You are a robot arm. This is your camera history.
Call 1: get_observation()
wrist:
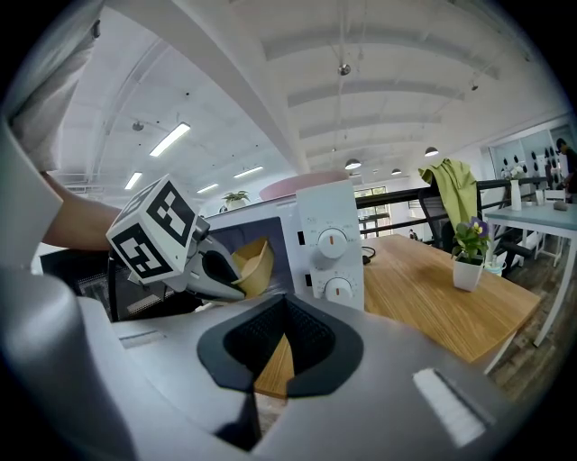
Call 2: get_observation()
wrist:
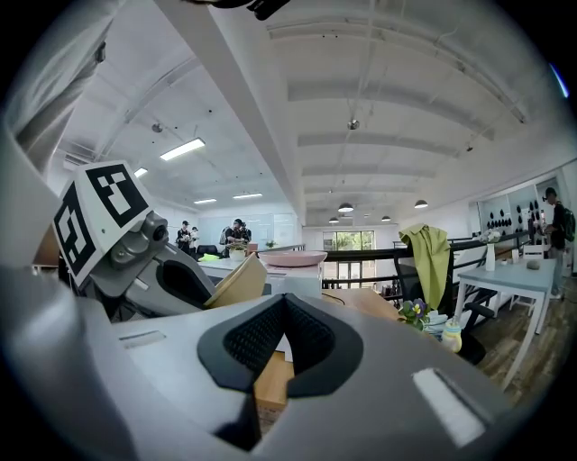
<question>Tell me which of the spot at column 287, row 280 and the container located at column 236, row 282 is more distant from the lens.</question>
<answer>the spot at column 287, row 280</answer>
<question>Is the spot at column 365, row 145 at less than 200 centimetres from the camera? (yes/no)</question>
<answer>no</answer>
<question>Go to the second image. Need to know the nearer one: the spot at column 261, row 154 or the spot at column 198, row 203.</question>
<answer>the spot at column 261, row 154</answer>
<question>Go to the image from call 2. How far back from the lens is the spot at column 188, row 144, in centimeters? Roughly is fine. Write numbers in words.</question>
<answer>one hundred ninety-eight centimetres</answer>
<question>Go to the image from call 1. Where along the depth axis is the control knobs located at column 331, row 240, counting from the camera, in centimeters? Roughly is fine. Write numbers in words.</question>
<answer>seventeen centimetres</answer>
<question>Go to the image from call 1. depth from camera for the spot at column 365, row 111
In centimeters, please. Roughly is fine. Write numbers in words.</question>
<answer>two hundred sixty-eight centimetres</answer>
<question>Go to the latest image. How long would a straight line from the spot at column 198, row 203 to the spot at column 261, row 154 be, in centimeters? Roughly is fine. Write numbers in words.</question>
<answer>five hundred ninety-three centimetres</answer>
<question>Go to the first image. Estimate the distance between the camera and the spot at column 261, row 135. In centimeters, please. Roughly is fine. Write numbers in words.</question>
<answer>three hundred forty-three centimetres</answer>
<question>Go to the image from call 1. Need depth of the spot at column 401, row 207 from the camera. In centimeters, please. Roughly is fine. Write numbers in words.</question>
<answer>five hundred eight centimetres</answer>
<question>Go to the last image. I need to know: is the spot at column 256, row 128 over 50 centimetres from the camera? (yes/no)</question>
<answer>yes</answer>
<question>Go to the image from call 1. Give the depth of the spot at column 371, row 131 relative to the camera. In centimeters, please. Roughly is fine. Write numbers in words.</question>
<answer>three hundred fifty-five centimetres</answer>
